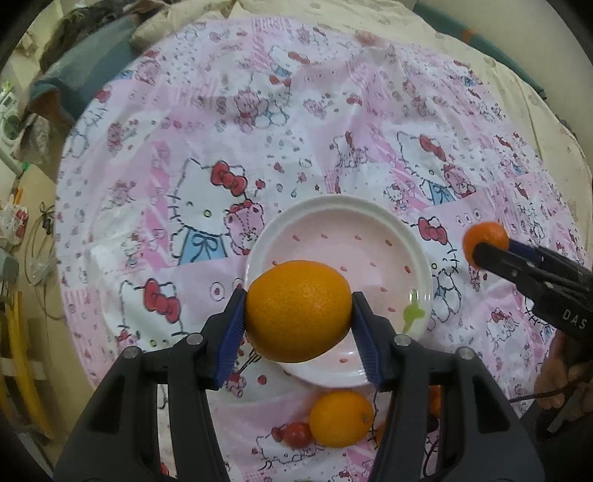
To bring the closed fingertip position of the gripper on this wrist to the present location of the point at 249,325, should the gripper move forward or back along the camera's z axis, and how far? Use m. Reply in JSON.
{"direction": "back", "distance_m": 0.028}

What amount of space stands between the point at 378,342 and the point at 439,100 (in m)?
0.52

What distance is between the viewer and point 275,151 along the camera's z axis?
0.908 feet

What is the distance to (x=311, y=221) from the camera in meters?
0.25

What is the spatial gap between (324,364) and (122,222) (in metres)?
0.27

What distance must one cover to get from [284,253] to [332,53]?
481 millimetres

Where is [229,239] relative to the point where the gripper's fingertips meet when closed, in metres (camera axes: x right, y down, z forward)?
(-0.071, -0.034, 0.101)

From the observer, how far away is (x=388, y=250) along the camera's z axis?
251 mm

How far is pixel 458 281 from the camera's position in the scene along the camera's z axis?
236 mm

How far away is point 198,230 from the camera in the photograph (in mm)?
228

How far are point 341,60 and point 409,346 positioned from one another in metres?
0.45

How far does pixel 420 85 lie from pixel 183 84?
492 mm

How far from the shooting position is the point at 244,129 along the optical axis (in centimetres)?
29.0

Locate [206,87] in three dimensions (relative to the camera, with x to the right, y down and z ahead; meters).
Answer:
(-0.143, -0.235, 0.280)

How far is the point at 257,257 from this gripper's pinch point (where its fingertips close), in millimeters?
99

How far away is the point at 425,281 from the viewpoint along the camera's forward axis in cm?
22.3

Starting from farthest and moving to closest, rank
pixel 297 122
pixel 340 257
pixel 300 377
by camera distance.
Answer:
pixel 297 122 > pixel 340 257 > pixel 300 377

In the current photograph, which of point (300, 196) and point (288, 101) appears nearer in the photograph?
point (300, 196)

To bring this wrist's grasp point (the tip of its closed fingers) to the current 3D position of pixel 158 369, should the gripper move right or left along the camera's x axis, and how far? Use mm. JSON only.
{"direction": "left", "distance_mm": 49}

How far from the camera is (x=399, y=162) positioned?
30.1 cm

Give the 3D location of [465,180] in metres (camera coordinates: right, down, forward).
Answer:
(0.267, -0.092, 0.284)

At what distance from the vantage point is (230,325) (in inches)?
3.40

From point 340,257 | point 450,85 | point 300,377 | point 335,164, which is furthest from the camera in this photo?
point 450,85

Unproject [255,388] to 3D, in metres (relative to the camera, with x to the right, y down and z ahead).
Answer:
(-0.040, 0.142, 0.181)

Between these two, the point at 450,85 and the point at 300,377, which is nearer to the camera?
the point at 300,377

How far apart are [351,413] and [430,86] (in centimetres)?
61.8

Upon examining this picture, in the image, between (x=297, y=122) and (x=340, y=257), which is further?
(x=297, y=122)
